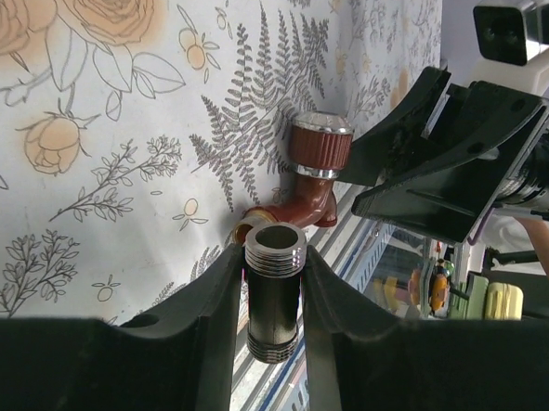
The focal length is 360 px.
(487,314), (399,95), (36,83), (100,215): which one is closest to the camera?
(36,83)

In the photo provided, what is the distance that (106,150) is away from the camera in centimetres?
12.9

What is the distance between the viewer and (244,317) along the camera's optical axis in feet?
0.712

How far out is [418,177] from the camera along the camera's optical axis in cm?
21.8

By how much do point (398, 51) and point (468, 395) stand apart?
0.440m

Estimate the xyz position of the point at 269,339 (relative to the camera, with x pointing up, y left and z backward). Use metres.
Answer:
(-0.046, 0.002, -0.123)

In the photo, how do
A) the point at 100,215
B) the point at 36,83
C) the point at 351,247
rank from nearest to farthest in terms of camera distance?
1. the point at 36,83
2. the point at 100,215
3. the point at 351,247

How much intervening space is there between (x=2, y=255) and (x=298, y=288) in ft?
0.298

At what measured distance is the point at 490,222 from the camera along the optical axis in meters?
1.366

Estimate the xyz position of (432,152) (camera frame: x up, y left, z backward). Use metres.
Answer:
(0.040, -0.120, -0.272)

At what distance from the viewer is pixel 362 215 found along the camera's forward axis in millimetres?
224

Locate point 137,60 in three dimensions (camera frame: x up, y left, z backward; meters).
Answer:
(0.054, 0.051, -0.134)

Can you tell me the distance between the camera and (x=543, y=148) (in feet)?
0.867

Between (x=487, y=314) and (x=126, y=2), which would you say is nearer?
(x=126, y=2)

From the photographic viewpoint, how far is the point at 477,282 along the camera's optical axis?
310.8 centimetres

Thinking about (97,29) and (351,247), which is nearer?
(97,29)

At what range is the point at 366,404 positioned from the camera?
0.162 ft

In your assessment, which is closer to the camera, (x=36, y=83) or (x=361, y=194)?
(x=36, y=83)

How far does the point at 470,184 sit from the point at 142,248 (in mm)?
202

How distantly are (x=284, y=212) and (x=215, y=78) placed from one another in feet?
0.261

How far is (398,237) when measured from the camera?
20.34 inches

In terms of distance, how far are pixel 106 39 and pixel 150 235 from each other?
0.075m

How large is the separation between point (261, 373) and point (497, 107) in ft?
0.763
